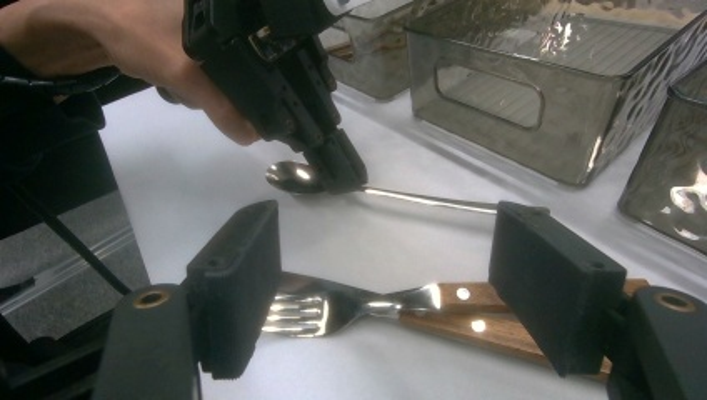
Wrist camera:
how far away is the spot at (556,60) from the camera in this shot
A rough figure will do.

approx. 0.34 m

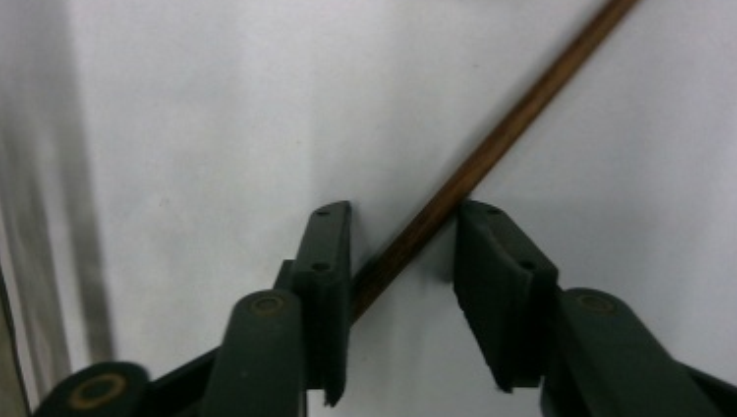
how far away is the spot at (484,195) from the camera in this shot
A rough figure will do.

approx. 0.10 m

